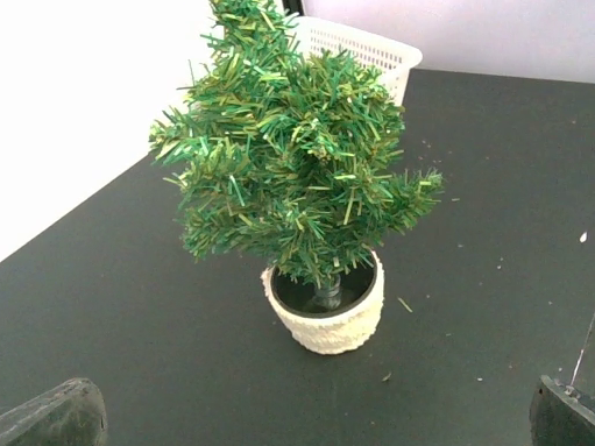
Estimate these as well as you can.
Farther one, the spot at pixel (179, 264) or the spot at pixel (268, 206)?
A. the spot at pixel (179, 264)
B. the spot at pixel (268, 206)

A

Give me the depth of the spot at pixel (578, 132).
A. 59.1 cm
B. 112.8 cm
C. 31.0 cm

A

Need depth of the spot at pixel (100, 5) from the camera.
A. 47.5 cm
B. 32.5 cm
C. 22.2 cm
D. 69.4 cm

D

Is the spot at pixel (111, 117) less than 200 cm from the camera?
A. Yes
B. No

A

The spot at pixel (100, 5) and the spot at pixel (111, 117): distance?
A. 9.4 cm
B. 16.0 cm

B

